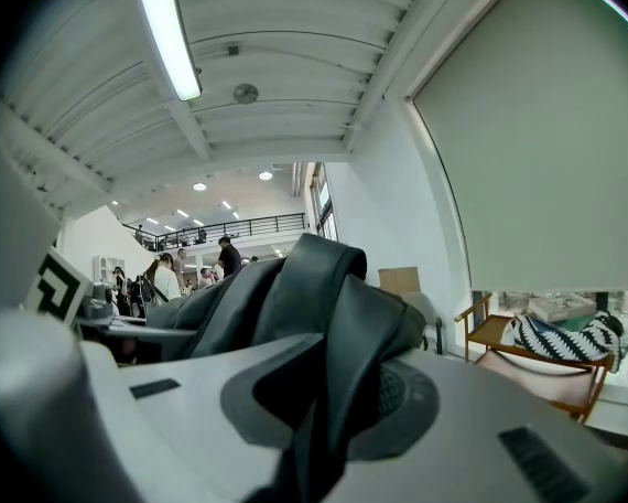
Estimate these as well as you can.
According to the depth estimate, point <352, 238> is 2625 millimeters from the camera.
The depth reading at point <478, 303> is 598 millimeters.
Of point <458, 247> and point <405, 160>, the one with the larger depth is point <405, 160>.
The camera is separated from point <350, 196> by 2423 millimeters.
